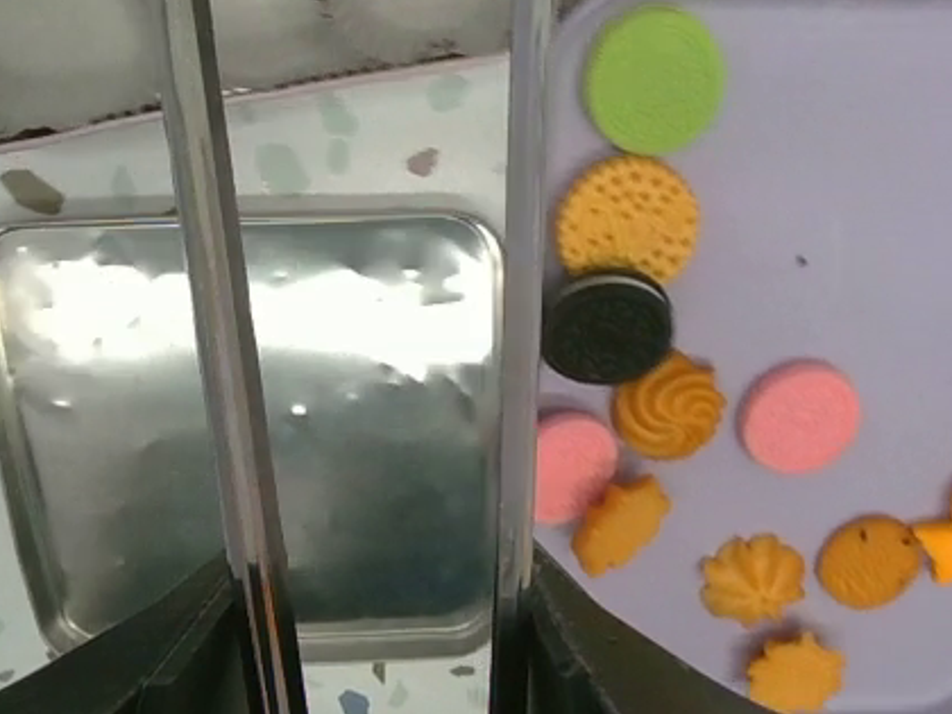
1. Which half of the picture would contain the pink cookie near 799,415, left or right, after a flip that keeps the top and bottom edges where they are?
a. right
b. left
b. left
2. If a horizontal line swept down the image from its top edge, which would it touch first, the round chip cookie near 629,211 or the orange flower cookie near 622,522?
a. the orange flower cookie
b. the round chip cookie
b. the round chip cookie
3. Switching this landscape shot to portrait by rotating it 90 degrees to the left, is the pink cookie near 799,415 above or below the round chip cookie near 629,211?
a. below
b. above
b. above
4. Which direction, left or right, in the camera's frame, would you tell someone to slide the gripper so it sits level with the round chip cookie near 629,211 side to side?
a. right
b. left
a. right
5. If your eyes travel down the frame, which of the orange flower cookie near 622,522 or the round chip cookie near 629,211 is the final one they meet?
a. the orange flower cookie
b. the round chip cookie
a. the orange flower cookie
